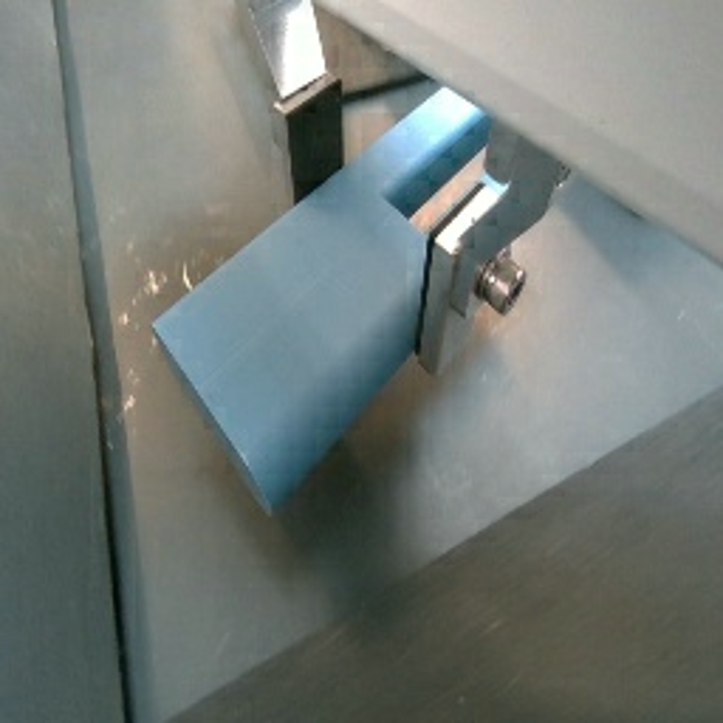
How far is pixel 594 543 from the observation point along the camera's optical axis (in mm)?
122

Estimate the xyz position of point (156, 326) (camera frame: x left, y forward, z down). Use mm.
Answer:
(57, 127, -8)

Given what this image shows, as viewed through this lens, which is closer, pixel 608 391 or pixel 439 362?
pixel 439 362

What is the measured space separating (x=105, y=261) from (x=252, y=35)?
0.174 metres

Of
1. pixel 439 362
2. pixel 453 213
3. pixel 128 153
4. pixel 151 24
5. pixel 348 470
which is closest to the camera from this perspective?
pixel 453 213

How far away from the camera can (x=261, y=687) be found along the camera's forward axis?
0.118 m

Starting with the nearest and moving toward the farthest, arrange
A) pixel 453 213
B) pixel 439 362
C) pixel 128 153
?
pixel 453 213, pixel 439 362, pixel 128 153

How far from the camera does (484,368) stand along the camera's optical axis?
18.5cm

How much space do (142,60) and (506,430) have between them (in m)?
0.282

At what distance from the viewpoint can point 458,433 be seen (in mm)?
171

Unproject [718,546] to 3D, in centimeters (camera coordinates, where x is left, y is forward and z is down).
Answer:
(-9.0, 10.7, 3.4)

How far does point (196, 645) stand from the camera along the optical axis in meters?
0.135

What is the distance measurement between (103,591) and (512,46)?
0.146 m

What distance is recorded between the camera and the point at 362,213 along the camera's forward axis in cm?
15.0

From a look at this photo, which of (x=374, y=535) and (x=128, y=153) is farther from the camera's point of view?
(x=128, y=153)

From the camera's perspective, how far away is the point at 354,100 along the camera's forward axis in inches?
10.64

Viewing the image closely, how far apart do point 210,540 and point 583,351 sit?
0.533ft

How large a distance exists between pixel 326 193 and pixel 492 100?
0.089m

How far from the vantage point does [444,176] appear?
0.568ft

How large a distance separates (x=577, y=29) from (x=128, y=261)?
199 mm

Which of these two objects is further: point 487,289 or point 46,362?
point 46,362

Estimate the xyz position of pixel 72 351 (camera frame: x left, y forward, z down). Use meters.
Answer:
(0.105, 0.164, -0.003)

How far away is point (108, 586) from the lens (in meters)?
0.132
